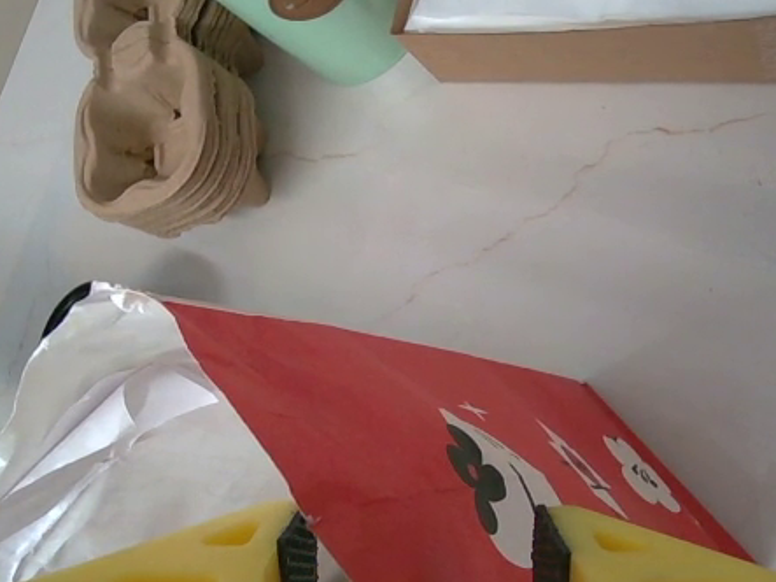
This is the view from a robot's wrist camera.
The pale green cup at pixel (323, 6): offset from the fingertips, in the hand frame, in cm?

Left 5.5 cm, up 4.1 cm, forward 33.8 cm.

